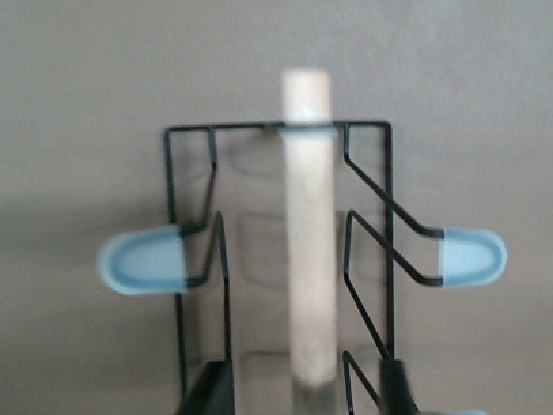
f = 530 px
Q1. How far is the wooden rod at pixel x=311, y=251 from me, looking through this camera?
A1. 0.147 m

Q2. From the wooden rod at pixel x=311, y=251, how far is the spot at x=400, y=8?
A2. 0.217 m

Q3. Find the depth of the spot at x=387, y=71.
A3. 0.312 m

